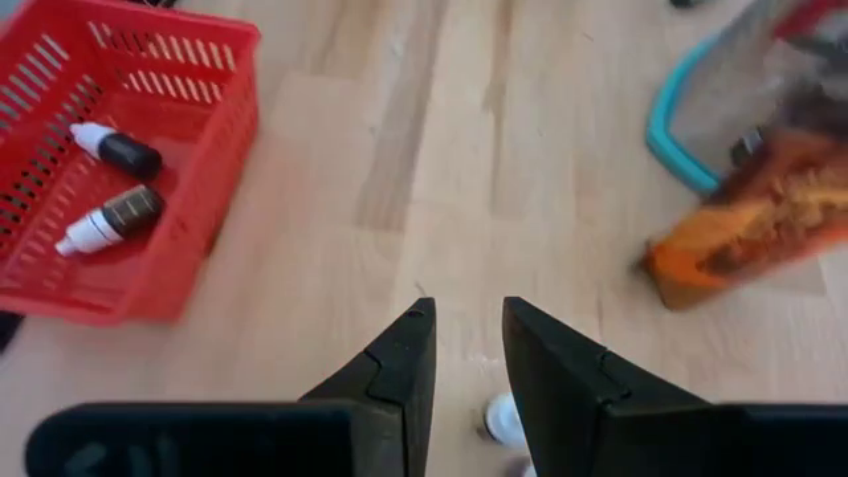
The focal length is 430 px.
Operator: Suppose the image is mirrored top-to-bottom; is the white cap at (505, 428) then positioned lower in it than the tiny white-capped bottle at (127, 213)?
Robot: No
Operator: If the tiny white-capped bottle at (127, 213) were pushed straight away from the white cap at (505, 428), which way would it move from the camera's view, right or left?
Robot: Left
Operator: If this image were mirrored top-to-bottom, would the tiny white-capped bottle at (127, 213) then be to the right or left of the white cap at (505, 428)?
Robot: Left
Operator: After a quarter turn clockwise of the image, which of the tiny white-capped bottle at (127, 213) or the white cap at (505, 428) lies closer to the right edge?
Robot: The tiny white-capped bottle
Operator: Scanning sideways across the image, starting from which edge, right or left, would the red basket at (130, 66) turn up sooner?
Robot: Left
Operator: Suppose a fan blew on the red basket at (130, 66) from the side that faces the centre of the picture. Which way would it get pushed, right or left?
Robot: Left
